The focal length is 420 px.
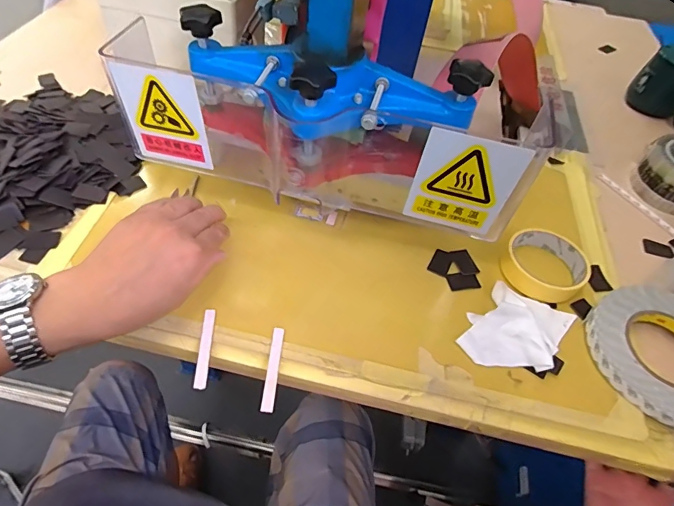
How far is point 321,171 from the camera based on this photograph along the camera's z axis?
400mm

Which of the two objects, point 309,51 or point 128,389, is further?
point 128,389

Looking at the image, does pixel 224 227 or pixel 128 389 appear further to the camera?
pixel 128 389

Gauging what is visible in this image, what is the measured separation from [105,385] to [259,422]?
59.6 centimetres

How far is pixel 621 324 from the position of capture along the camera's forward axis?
17.21 inches

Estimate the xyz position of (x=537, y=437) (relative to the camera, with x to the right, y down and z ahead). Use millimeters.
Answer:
(181, 167, 386)

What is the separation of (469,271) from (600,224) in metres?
0.212

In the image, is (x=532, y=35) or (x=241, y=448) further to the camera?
(x=241, y=448)

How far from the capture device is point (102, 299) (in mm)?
324

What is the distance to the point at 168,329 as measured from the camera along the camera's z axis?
0.401 metres

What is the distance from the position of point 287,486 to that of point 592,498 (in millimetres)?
366

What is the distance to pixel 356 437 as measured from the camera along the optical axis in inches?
25.02

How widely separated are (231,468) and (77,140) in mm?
865

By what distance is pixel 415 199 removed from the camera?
38.6 centimetres

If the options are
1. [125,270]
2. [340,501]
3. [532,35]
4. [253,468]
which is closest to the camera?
[125,270]

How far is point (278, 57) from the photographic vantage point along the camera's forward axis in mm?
377

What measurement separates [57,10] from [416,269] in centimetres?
84.0

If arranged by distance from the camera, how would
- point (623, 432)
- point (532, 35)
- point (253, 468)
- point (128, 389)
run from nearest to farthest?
point (623, 432) → point (128, 389) → point (532, 35) → point (253, 468)

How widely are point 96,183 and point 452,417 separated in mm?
478

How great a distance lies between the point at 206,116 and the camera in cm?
45.1

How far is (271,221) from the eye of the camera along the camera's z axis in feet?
1.622

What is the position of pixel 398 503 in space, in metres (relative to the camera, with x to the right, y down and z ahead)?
(0.156, 0.633, 1.071)

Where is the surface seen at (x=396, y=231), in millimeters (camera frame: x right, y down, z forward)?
(71, -26, 507)
